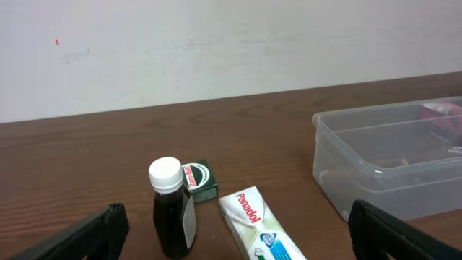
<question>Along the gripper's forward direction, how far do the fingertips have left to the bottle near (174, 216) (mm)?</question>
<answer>roughly 91 millimetres</answer>
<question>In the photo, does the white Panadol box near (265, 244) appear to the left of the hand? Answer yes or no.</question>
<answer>no</answer>
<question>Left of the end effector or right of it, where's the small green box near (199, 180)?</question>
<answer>left</answer>
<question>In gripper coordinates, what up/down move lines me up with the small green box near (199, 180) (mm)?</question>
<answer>down: 130 millimetres</answer>
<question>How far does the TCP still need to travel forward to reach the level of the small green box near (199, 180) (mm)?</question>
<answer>roughly 186 millimetres</answer>
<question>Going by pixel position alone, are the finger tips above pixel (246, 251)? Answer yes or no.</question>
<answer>yes</answer>
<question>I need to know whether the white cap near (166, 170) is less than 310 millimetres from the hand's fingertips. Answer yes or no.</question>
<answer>yes</answer>
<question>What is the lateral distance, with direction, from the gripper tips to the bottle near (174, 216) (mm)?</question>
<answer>left: 54 millimetres</answer>
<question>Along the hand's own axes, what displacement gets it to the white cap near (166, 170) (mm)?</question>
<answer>left: 58 millimetres, down: 50 millimetres, forward: 100 millimetres</answer>
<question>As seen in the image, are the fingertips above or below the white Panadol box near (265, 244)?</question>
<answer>above</answer>
